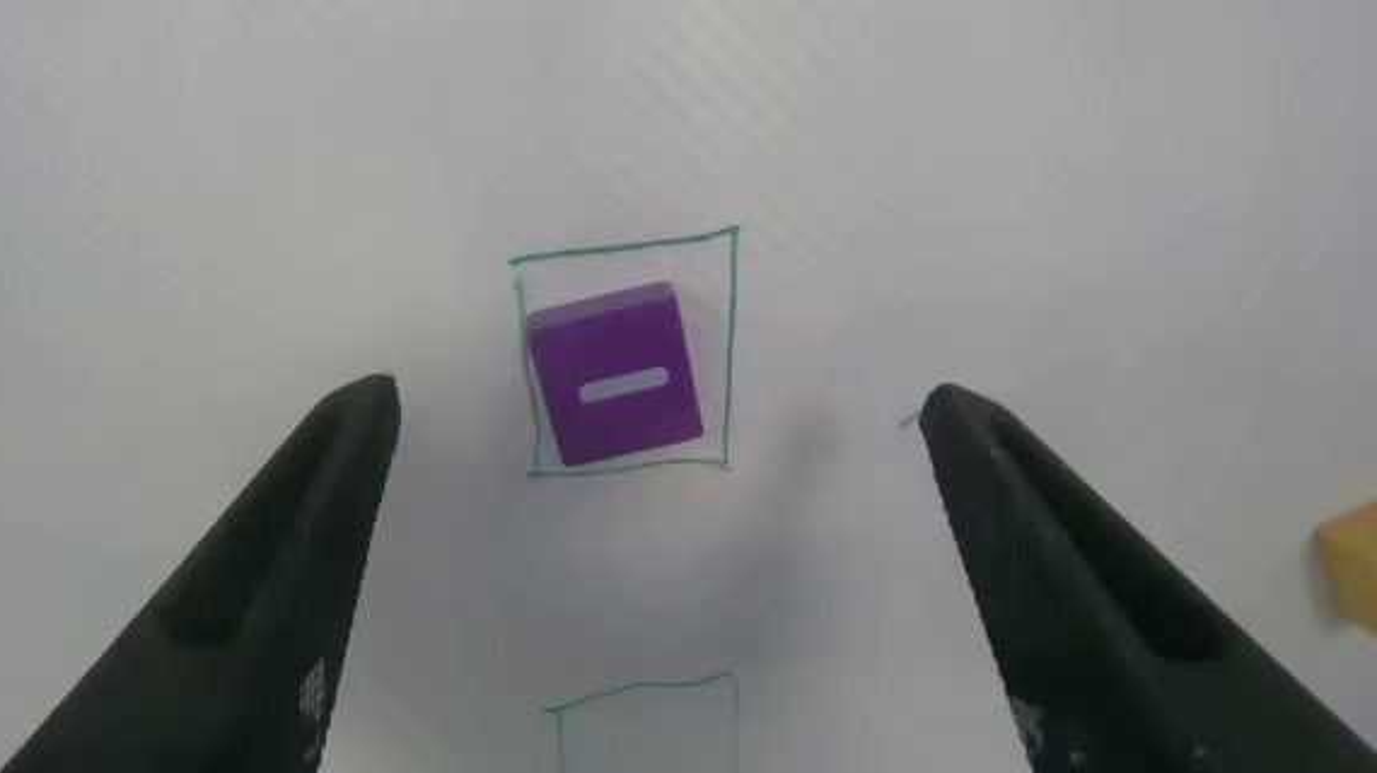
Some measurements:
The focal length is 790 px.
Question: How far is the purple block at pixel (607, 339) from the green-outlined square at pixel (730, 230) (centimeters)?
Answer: 3.5 centimeters

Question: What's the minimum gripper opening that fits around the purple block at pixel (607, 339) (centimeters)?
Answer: 2.9 centimeters

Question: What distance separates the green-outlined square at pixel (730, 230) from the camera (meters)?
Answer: 0.159 meters

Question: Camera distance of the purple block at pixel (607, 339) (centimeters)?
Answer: 15.3 centimeters

